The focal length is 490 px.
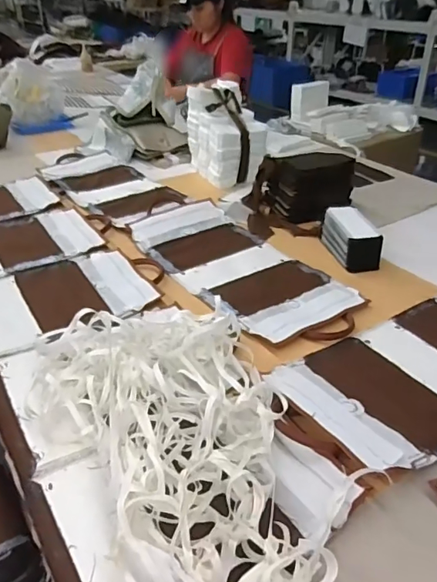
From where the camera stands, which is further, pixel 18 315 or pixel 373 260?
pixel 373 260

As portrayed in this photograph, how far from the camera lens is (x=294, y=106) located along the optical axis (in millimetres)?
1954

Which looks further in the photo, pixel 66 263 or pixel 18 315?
pixel 66 263

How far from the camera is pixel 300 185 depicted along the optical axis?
115.4 cm

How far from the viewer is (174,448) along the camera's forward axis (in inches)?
21.44

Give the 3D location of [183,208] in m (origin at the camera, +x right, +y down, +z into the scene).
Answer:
(-0.085, -0.197, 1.203)

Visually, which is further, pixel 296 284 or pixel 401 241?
pixel 401 241

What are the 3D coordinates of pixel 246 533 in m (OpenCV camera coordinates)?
(0.028, 0.243, 0.479)

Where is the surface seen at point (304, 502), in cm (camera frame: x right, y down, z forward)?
(9.6, 23.6, 53.5)

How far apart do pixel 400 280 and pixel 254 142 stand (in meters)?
0.603

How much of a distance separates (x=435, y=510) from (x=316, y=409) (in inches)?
7.05

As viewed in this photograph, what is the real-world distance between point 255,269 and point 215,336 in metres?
0.333

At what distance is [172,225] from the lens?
3.777 feet

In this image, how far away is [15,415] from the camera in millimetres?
661

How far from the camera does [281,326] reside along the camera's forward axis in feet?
2.709

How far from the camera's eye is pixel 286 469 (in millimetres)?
575

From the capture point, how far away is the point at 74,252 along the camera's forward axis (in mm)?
1056

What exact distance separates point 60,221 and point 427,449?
36.96 inches

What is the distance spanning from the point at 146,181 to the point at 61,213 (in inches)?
12.89

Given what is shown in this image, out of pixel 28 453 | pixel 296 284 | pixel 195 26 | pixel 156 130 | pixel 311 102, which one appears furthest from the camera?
pixel 195 26

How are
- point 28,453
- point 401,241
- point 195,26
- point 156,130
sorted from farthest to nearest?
point 195,26 > point 156,130 > point 401,241 > point 28,453

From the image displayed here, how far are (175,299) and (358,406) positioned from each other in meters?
0.392

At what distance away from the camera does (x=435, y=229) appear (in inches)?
46.95
